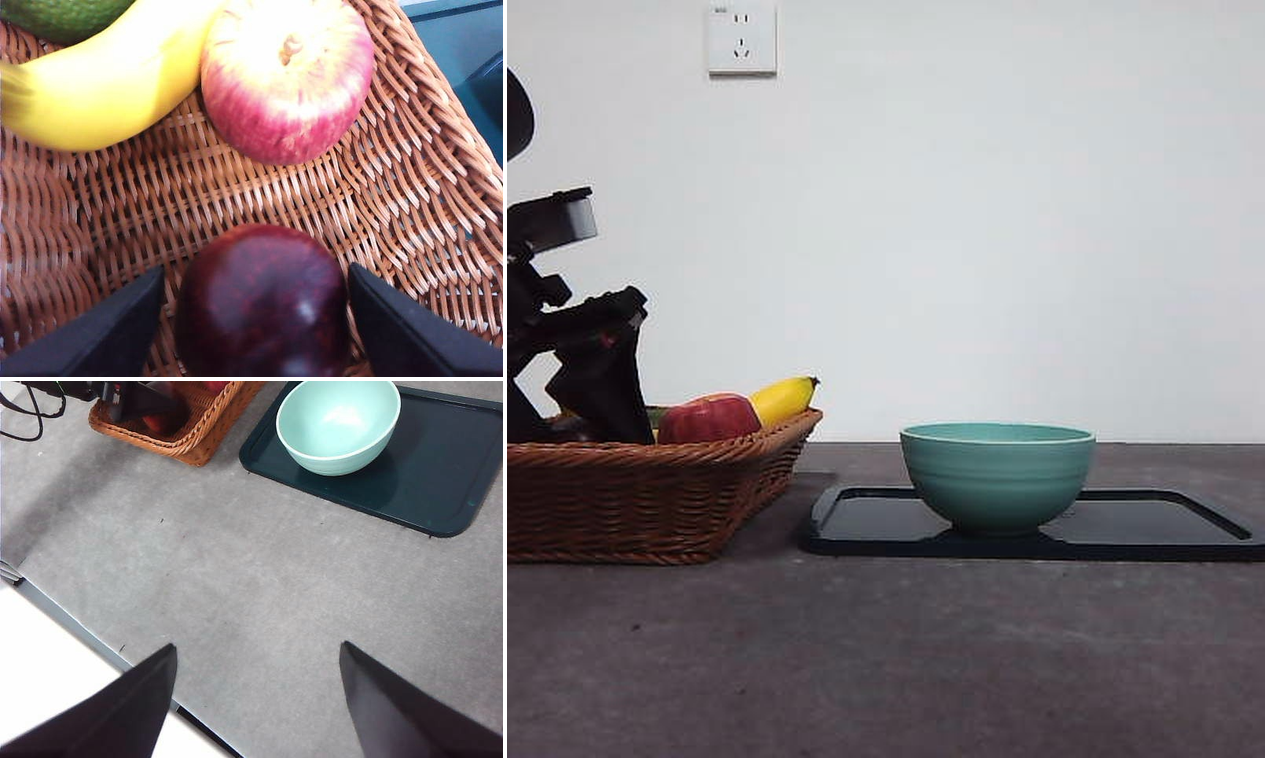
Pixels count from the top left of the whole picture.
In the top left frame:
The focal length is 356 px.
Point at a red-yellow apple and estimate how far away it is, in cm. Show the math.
Pixel: (287, 74)
Edges: (201, 83), (370, 83)
Apparent span = 370 - 201 = 169 px
Real span ≈ 6.4 cm
Distance from the camera = focal length · real span / apparent span = 356 · 6.4 / 169 = 13.5 cm
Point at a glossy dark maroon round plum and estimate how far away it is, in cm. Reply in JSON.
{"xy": [263, 302], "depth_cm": 10.1}
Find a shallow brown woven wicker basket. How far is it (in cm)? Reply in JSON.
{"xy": [259, 204], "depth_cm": 17.6}
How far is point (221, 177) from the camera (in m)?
0.18
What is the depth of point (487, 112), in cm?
22.9
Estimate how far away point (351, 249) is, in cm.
17.7
